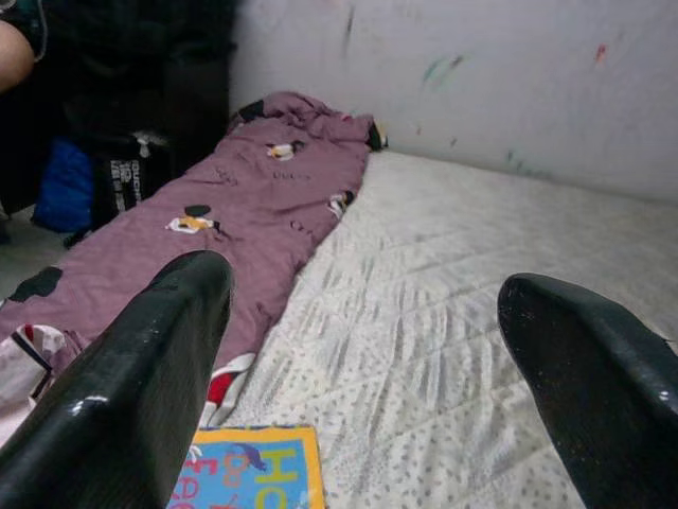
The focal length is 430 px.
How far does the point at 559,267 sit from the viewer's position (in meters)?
0.931

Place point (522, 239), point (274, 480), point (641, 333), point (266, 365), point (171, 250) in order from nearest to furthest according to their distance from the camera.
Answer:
point (641, 333), point (274, 480), point (266, 365), point (171, 250), point (522, 239)

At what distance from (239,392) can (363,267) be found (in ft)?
1.206

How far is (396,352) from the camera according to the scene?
2.143 ft

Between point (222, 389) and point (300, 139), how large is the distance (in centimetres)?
92.8

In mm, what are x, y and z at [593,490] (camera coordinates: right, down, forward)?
(41, 39, 70)

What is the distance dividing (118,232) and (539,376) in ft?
2.877

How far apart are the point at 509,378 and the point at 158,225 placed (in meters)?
0.699

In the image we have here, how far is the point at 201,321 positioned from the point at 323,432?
0.489 m

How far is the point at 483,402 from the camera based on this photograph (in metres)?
0.590

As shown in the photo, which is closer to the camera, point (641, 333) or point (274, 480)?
point (641, 333)

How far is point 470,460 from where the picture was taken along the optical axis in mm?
513

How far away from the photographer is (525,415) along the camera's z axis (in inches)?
22.78

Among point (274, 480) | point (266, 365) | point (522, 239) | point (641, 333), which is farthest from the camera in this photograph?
point (522, 239)

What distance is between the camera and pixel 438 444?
20.72 inches

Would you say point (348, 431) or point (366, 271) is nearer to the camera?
point (348, 431)

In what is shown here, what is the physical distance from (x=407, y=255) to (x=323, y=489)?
1.723 feet

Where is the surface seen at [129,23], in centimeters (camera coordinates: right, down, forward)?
(-51.9, -56.3, 105.6)

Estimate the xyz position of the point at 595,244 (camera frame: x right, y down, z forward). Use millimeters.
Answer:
(626, -22, 1056)

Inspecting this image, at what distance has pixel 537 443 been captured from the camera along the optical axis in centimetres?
54.3

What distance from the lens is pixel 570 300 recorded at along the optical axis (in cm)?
7.7

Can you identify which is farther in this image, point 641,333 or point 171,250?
point 171,250

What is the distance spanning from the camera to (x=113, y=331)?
0.066 metres
